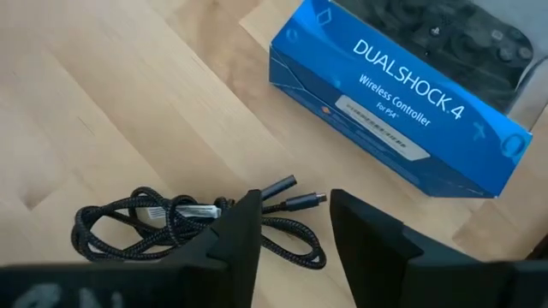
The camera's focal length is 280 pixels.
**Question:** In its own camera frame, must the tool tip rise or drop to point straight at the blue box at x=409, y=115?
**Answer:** Up

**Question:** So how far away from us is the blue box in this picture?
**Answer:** ~17.3 cm

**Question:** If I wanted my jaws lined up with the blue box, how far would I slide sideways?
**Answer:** Right 7.5 cm

